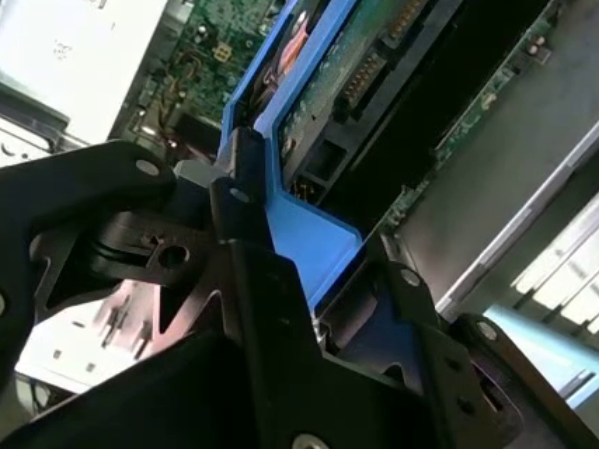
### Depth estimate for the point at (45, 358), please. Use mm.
597 mm

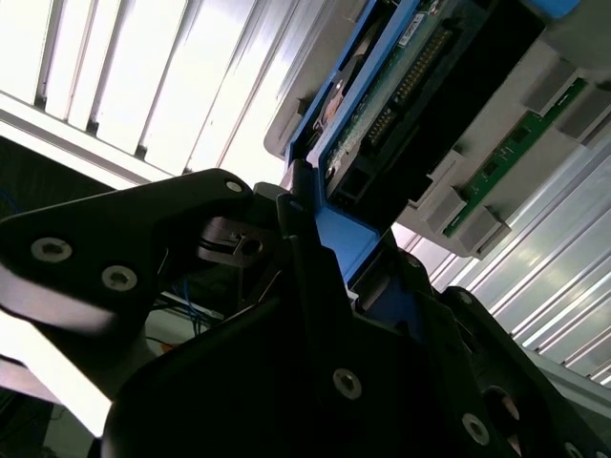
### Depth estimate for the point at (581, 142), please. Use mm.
262 mm

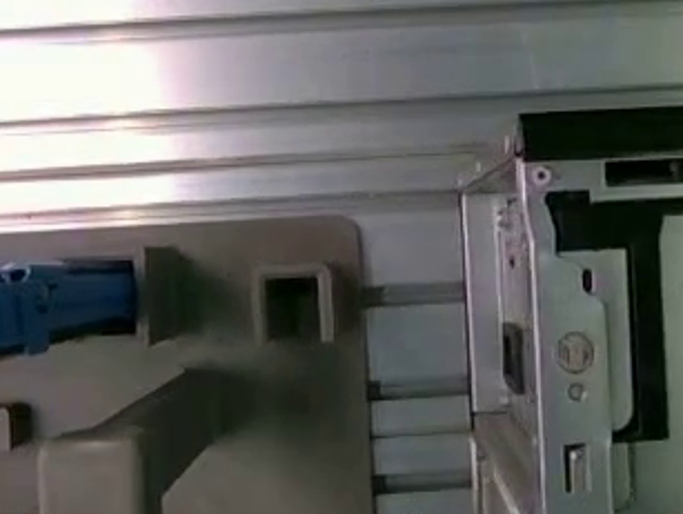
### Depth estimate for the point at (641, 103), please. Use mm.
371 mm

